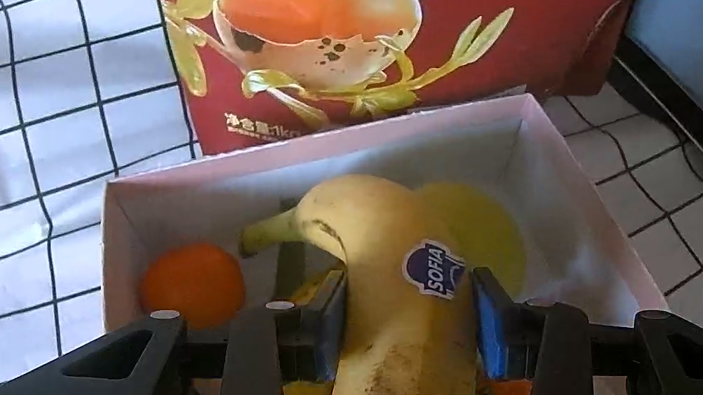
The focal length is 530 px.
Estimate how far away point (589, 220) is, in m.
0.21
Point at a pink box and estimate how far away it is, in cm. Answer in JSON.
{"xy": [586, 197], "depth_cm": 20.7}
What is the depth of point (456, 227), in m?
0.20
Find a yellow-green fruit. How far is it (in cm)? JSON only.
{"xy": [491, 239], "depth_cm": 20.2}
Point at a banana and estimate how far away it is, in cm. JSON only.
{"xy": [397, 288], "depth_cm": 12.2}
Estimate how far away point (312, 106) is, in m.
0.23
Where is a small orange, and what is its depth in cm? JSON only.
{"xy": [192, 284], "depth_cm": 19.5}
